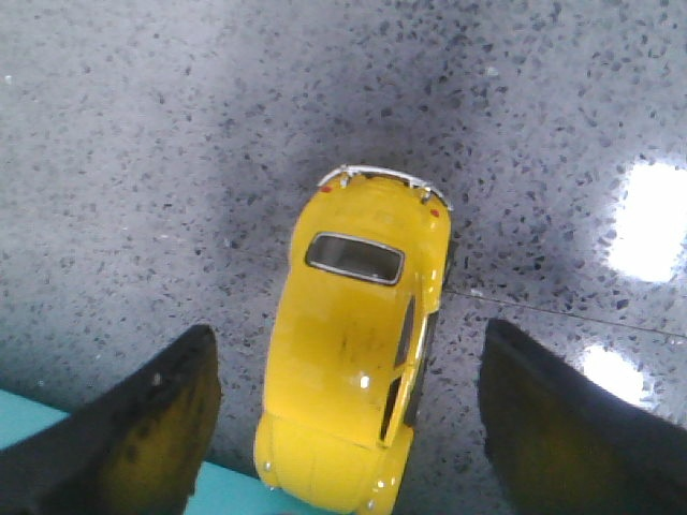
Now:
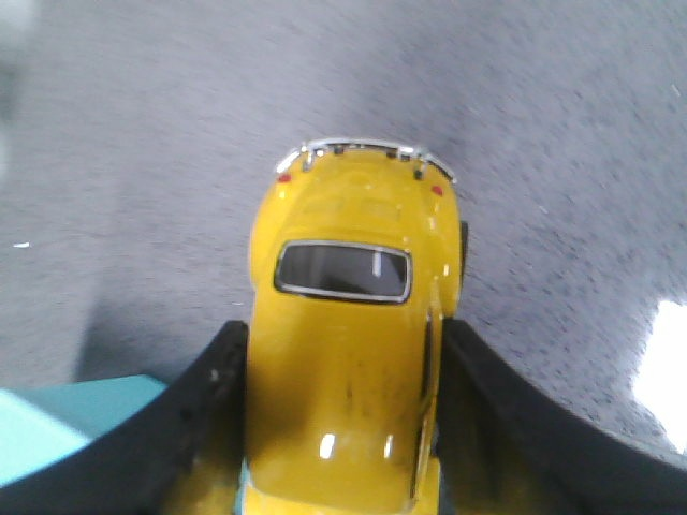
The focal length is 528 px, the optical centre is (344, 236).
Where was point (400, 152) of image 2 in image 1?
moved
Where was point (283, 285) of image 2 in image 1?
moved
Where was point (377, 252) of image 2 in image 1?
moved
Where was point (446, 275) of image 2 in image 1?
moved
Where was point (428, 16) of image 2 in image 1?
out of view
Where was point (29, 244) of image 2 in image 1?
out of view
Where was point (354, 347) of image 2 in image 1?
moved
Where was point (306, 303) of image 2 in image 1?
moved
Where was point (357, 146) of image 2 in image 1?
moved
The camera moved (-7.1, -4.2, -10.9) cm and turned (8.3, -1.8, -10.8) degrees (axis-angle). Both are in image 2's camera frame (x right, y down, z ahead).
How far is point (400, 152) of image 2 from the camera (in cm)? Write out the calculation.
In image 1: it moved, so can't triangulate
Depth by eye ≈ 12.7 cm
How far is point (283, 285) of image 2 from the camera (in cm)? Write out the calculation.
In image 1: it moved, so can't triangulate
Depth by eye ≈ 9.8 cm
